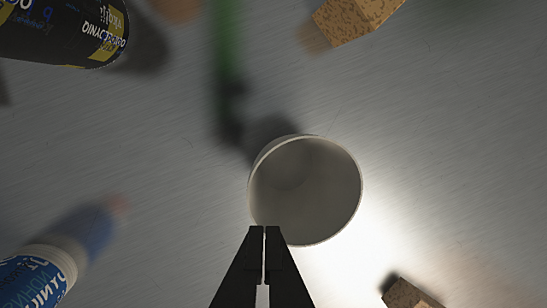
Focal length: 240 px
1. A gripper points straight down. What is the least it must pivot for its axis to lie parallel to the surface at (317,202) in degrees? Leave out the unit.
13
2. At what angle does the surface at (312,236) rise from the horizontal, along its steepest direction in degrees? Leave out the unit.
84
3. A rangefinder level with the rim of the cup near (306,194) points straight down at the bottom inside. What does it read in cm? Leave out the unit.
6.4
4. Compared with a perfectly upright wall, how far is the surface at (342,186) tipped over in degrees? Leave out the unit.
10
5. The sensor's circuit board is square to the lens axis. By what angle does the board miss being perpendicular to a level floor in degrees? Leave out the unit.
73
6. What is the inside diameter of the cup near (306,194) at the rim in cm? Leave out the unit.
7.5
